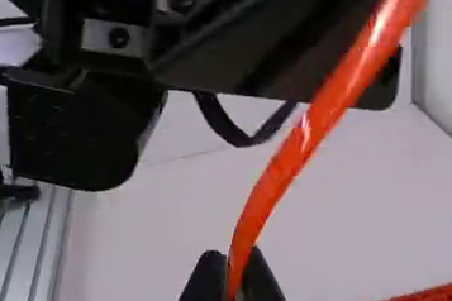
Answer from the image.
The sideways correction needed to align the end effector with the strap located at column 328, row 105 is 1.3 cm to the right.
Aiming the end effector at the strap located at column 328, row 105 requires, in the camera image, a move up.
